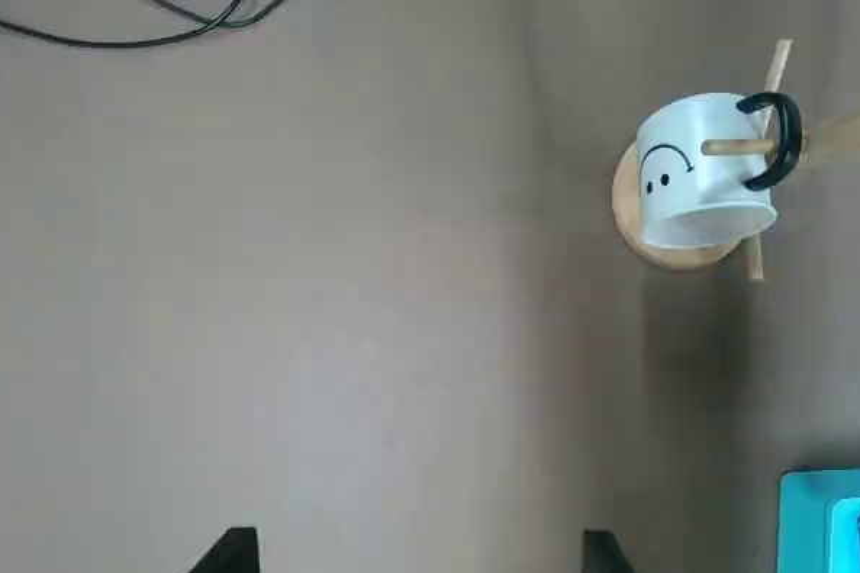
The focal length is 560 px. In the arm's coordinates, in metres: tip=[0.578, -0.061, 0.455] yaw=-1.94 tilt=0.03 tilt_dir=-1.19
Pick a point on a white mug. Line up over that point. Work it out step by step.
White mug: at (705, 189)
Where the gripper would land: (444, 357)
Gap right in the image ≈ 0.180 m
Gap up in the image ≈ 0.139 m
Image right, in the arm's axes = (cos(yaw), sin(yaw)) = (cos(-1.94), sin(-1.94)) = (-0.361, -0.933)
Image up, in the arm's axes = (-sin(yaw), cos(yaw)) = (0.933, -0.361)
Move = gap right · image right + gap up · image up = 0.180 · (-0.361, -0.933) + 0.139 · (0.933, -0.361) = (0.065, -0.218) m
Target = tip + move = (0.578, -0.061) + (0.065, -0.218) = (0.643, -0.279) m
Length of the move = √(0.065² + (-0.218)²) = 0.227 m
Lined up before the move (within 0.02 m)? 0.227 ≥ 0.02, so no
